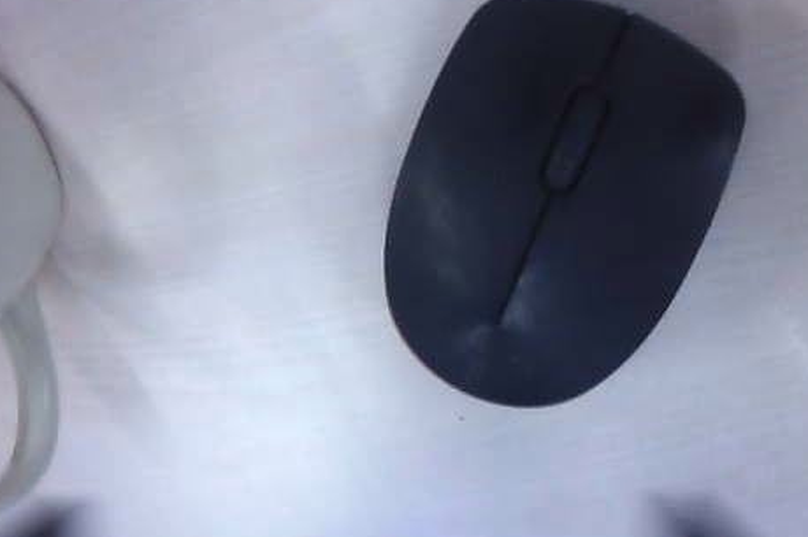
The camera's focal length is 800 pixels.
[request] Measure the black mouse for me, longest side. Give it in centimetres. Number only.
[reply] 8.6
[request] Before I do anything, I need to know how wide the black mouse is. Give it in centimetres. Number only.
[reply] 6.1
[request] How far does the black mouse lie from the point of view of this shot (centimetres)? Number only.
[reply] 15.1
